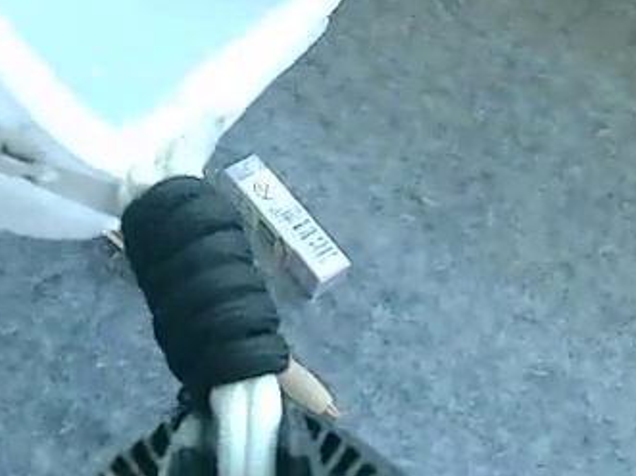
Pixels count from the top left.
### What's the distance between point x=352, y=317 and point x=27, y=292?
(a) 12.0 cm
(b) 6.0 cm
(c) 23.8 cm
a

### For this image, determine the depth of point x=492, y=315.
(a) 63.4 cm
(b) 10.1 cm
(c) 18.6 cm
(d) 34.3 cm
d

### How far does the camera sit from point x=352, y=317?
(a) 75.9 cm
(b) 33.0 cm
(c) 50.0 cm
b

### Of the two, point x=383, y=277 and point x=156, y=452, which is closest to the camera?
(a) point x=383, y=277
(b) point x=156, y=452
b

